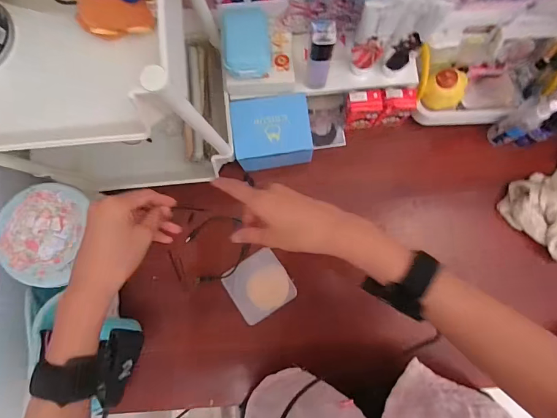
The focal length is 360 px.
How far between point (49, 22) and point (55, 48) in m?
0.026

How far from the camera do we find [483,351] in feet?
0.929

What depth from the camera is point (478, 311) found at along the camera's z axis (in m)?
0.283

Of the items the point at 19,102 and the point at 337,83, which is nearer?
the point at 19,102

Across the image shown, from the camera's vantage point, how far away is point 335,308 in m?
0.596

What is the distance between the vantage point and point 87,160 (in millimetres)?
602

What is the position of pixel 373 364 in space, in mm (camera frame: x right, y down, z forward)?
(149, 242, 544)

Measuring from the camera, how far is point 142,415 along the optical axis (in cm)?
81.3

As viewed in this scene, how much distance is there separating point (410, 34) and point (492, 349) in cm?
38.4

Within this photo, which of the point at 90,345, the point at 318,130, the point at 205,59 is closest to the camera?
the point at 90,345

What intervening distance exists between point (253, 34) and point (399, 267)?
374mm

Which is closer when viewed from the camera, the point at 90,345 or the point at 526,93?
the point at 90,345

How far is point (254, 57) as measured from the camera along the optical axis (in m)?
0.491

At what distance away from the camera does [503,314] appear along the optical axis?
0.270 m

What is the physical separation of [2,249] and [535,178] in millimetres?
812

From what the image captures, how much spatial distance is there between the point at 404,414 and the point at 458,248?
375 mm

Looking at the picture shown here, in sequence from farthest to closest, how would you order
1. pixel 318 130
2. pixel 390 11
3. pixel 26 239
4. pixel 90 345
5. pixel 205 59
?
pixel 318 130 → pixel 205 59 → pixel 26 239 → pixel 390 11 → pixel 90 345

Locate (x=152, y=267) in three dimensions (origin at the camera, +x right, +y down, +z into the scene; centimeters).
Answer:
(-20.4, 9.6, 60.2)

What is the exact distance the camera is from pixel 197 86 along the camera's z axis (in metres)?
0.543

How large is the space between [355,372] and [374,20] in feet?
1.657

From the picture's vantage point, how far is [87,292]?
335mm

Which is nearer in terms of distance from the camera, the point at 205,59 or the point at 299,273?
the point at 205,59

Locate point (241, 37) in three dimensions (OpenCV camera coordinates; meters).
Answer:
(-0.048, -0.233, 0.489)
